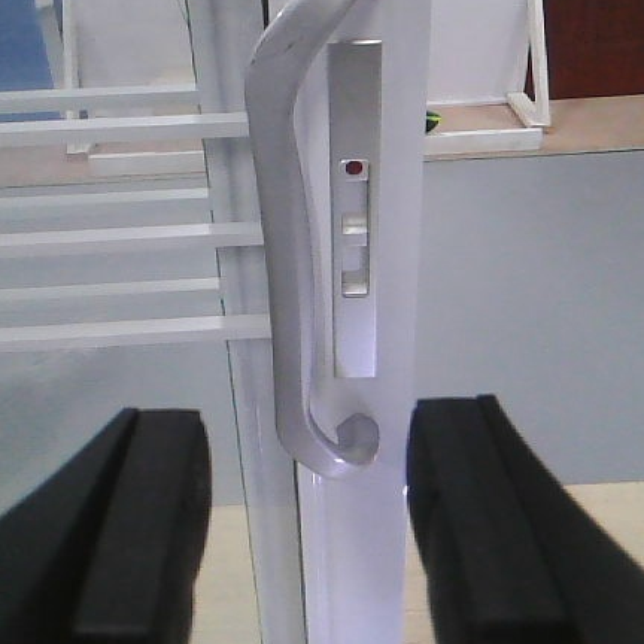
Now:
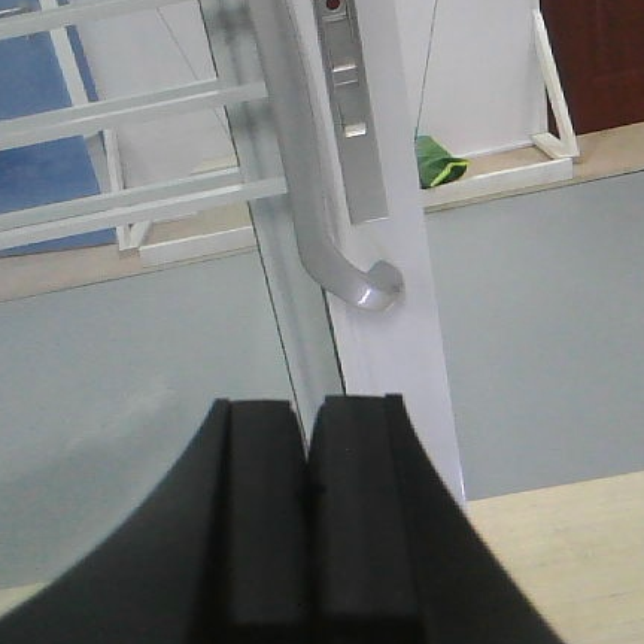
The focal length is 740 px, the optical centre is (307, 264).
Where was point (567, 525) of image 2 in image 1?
hidden
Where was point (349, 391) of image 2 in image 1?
[303, 516]
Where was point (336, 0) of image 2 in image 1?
[358, 166]
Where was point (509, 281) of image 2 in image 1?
[461, 256]
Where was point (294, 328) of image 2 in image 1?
[255, 456]
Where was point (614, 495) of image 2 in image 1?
hidden
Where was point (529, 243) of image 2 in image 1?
[487, 217]
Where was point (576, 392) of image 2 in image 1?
[508, 392]
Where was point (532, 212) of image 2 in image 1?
[495, 181]
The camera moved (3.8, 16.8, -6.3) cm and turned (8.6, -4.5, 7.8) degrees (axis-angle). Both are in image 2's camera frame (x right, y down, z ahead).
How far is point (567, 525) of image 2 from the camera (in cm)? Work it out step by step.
Match in image 1: hidden, so can't triangulate
Depth by eye: about 121.2 cm
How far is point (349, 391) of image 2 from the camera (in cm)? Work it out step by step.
Match in image 1: (303, 516)
Lens distortion: small
Without the rotation = (303, 516) rotated by (-8.6, 4.5, -7.8) degrees = (407, 643)
Shift in y = 643 - 391 = 252 px
Pixels from centre = 643 - 264 = 379 px
Depth = (focal length * move down - pixels from centre * move ahead) / shift = (740 * 16.8 - 379 * (-6.3)) / 252 = (12432 - (-2387.7)) / 252 = 14819.7 / 252 = 58.8 cm
